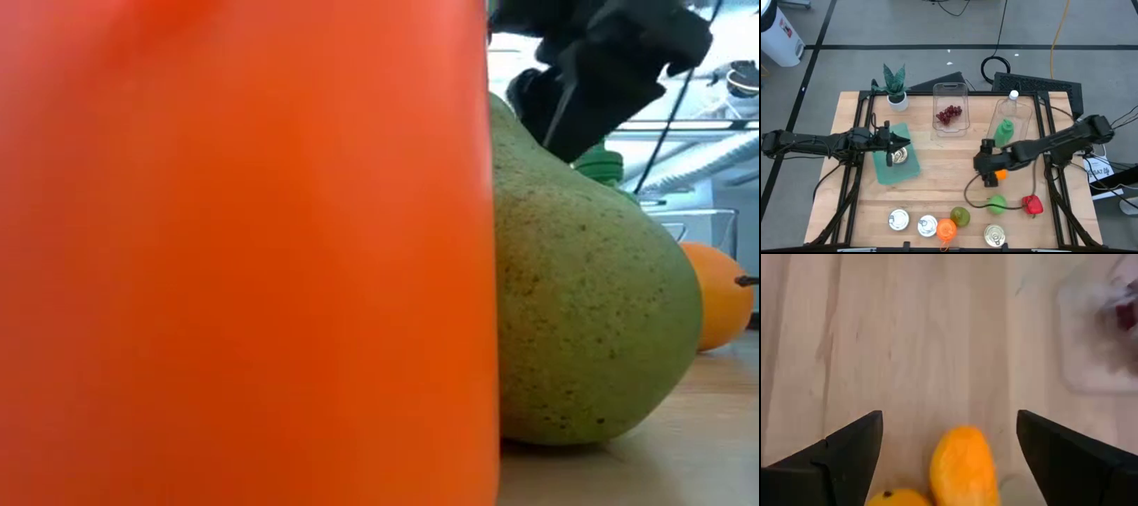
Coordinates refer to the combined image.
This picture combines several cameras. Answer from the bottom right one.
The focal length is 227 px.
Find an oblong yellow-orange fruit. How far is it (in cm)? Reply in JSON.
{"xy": [964, 463], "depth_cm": 18.0}
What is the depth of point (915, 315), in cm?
23.8
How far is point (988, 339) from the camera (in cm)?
25.2
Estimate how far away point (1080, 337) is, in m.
0.277
